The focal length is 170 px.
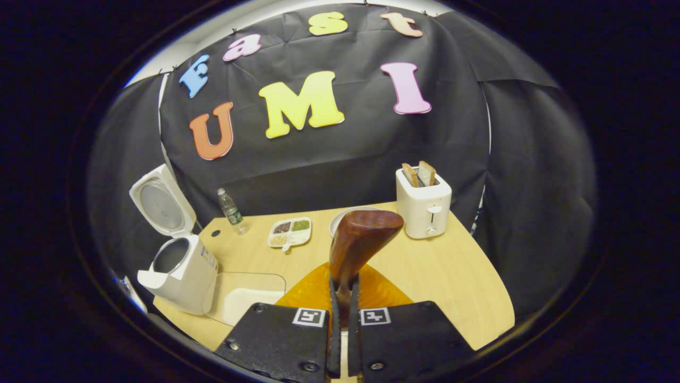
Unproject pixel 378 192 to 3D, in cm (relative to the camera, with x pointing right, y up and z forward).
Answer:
(17.4, 1.2, 77.1)

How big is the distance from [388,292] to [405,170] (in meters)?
0.453

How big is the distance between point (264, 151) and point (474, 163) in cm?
104.8

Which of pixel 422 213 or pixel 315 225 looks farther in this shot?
pixel 315 225

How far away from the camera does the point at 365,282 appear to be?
0.101 meters

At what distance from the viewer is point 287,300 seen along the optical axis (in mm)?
77

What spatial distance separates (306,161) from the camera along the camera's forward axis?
725 millimetres

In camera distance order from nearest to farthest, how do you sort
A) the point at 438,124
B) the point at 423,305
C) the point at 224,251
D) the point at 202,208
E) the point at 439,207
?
the point at 423,305 < the point at 439,207 < the point at 224,251 < the point at 438,124 < the point at 202,208

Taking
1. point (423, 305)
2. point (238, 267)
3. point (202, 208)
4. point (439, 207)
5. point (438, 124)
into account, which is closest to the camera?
point (423, 305)

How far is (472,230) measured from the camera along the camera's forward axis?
2.790ft

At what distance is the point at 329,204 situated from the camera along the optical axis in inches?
31.38

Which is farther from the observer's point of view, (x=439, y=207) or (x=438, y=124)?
(x=438, y=124)

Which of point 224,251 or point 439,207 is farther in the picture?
point 224,251

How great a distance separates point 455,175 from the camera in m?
0.713

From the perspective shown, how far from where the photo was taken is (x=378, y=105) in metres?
0.614

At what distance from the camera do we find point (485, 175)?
67.6cm

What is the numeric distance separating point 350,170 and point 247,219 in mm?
568

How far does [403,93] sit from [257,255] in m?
0.923

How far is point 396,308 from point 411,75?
87.3 cm

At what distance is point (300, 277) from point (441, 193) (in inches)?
17.23

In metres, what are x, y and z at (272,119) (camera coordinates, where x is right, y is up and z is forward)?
(-0.312, 0.388, 0.659)

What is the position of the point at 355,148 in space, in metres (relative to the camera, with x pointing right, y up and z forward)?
(0.063, 0.223, 0.694)

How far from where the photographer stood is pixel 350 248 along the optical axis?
0.274 ft
